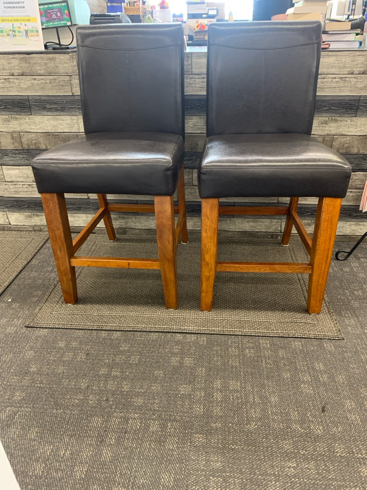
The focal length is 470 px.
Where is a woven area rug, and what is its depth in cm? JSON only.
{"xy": [228, 303], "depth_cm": 178.0}
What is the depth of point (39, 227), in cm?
237.4
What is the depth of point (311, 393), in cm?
143.5
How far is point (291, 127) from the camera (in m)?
1.776
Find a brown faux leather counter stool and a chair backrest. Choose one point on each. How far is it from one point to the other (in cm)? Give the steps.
Brown faux leather counter stool: at (267, 143), depth ≈ 160.2 cm
Chair backrest: at (262, 77), depth ≈ 173.6 cm
Offset across the image ≈ 27.3 cm
Depth offset = 173.6 - 160.2 = 13.4 cm
Distance = √(offset across the image² + depth offset²) = √(27.3² + 13.4²) = 30.4 cm
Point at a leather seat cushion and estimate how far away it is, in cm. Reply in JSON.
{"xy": [271, 167], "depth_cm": 146.4}
